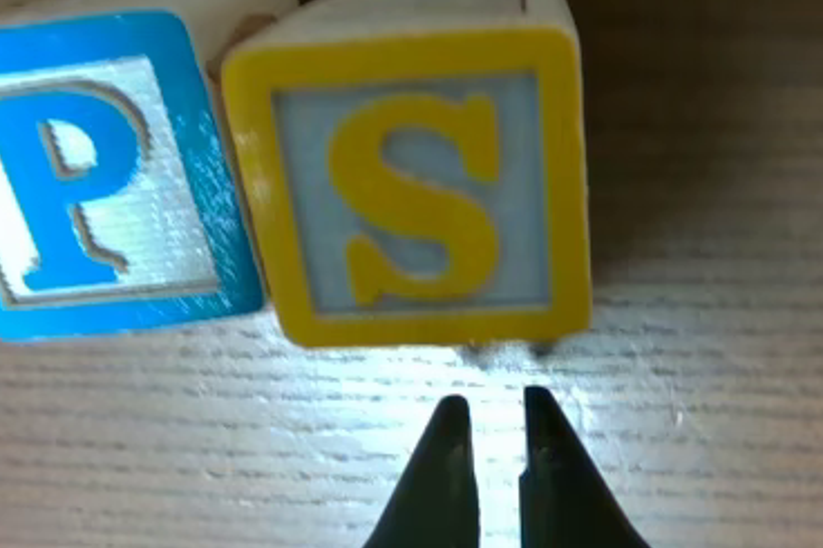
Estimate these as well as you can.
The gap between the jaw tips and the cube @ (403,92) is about 6 cm.
